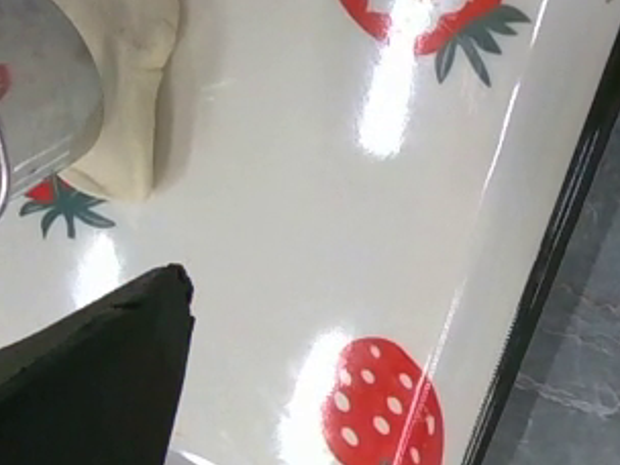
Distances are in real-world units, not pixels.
Input: How far is it from point (109, 374) over to point (586, 461)? Reply in plain English.
Output: Going straight from point (109, 374) to point (586, 461) covers 161mm.
Input: closer one? point (435, 119) / point (188, 204)
Reply in plain English.
Output: Of point (435, 119) and point (188, 204), the one in front from the camera's view is point (435, 119).
Input: Is point (429, 437) nearer the camera than point (404, 119), or is it the reverse? Reply in plain English.
Output: For point (429, 437) versus point (404, 119), closer to the camera is point (404, 119).
